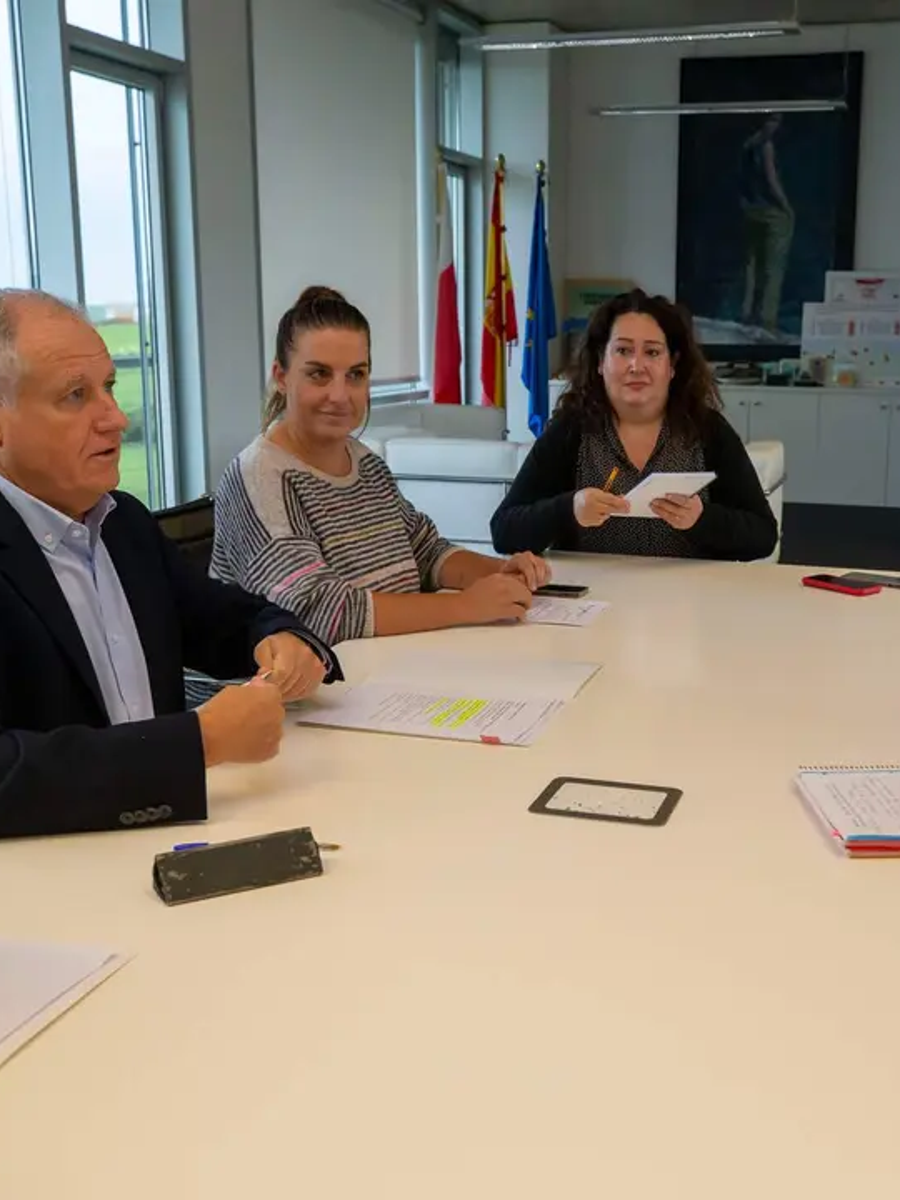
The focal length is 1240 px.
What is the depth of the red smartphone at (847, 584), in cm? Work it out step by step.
Edge pixels: (803, 577), (880, 592)
Real span across the line of sight ≈ 17.2 cm
Apparent span = √((880 - 803)² + (592 - 577)²) = 78 px
Depth = focal length · real span / apparent span = 1240 · 17.2 / 78 = 273.4 cm
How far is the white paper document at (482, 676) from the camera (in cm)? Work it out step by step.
Edge pixels: (376, 671), (589, 682)
Real span across the line of sight ≈ 34.0 cm
Apparent span = √((589 - 376)² + (682 - 671)²) = 213 px
Depth = focal length · real span / apparent span = 1240 · 34.0 / 213 = 197.9 cm
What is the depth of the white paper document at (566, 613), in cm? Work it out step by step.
Edge pixels: (528, 610), (600, 613)
Real span across the line of sight ≈ 14.3 cm
Apparent span = √((600 - 528)² + (613 - 610)²) = 72 px
Depth = focal length · real span / apparent span = 1240 · 14.3 / 72 = 246.3 cm
